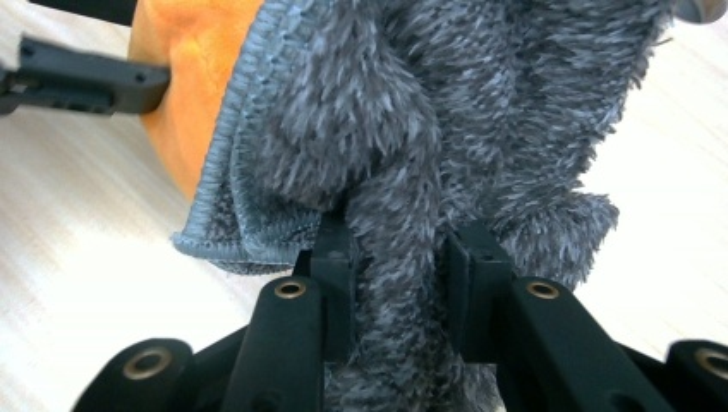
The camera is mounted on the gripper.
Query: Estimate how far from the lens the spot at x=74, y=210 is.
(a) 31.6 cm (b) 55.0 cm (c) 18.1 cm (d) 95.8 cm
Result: (c) 18.1 cm
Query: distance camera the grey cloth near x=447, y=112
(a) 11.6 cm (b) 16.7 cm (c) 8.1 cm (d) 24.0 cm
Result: (c) 8.1 cm
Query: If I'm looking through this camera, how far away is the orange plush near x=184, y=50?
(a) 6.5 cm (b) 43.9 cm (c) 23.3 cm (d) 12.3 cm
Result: (d) 12.3 cm
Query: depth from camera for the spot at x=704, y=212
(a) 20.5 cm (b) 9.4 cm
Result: (a) 20.5 cm
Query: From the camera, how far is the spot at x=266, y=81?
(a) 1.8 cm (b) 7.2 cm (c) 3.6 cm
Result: (b) 7.2 cm
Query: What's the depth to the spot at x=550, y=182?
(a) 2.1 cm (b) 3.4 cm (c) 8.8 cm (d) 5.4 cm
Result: (c) 8.8 cm
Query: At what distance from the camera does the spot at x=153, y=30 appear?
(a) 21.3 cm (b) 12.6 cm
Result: (b) 12.6 cm
